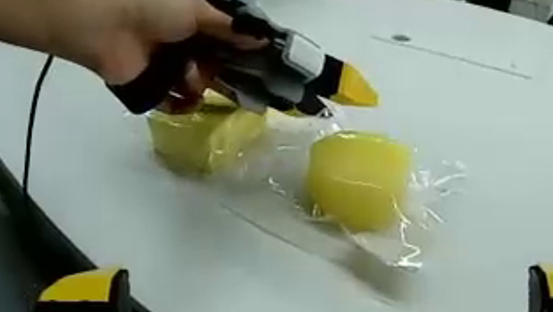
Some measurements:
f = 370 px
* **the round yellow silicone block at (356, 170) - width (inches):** 2.7
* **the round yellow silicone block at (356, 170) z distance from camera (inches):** 10.1
